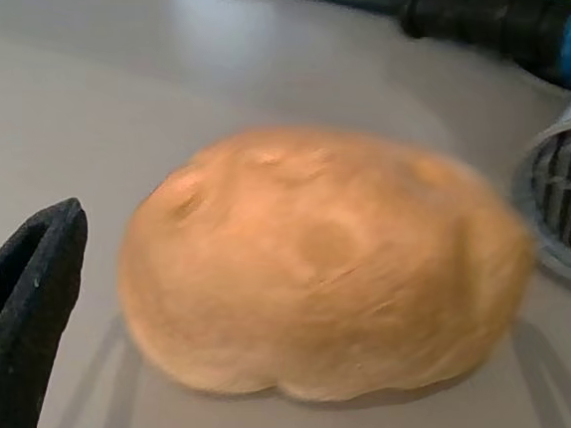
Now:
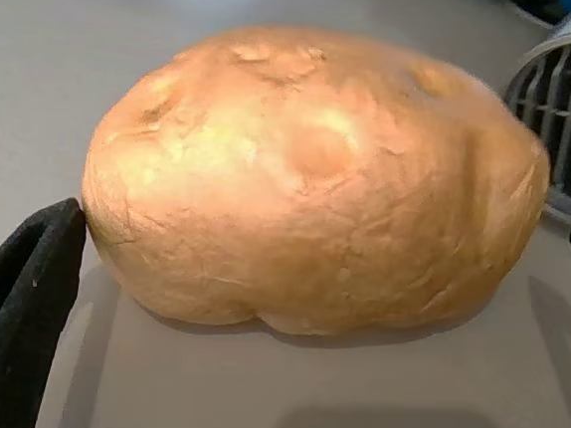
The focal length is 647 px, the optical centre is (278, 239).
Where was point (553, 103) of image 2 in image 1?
[565, 175]
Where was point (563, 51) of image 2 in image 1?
out of view
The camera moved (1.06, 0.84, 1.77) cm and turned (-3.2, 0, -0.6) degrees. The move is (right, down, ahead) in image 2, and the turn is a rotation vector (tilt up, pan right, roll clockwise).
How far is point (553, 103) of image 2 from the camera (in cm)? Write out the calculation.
In image 1: (565, 175)
Lens distortion: small
Without the rotation = (565, 175) rotated by (3.2, 0, 0.6) degrees = (568, 141)
Disparity in y = 141 - 103 = 38 px
Pixels from centre = 141 - 239 = -98 px
Depth = (focal length * move down - pixels from centre * move ahead) / disparity = (647 * 0.84 - (-98) * 1.77) / 38 = (543.48 - (-173.46)) / 38 = 716.94 / 38 = 18.9 cm
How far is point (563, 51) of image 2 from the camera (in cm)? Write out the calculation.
In image 1: out of view, so can't triangulate
Depth ~ 17.5 cm
